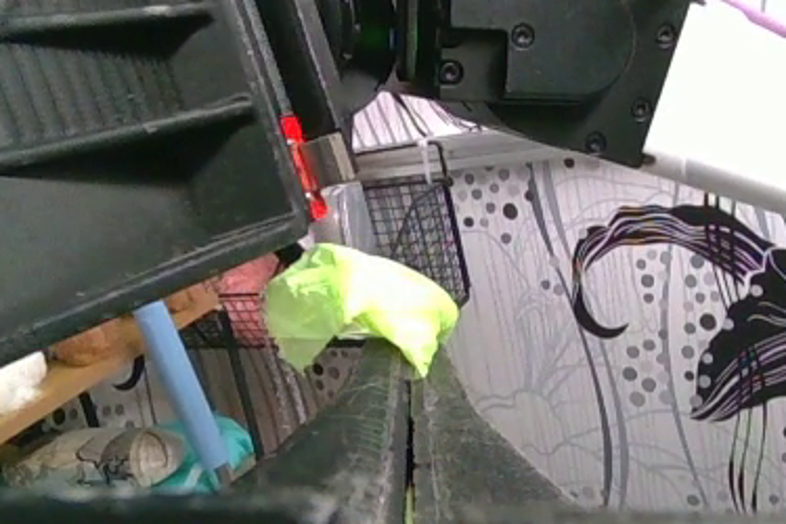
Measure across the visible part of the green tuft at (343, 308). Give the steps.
Real size ≈ 3.4 cm
Endpoints: (265, 303), (457, 316)
Apparent size = √((457 - 265)² + (316 - 303)²) = 192 px
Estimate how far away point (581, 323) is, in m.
0.806
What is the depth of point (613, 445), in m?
0.836
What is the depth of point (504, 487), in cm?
8.1
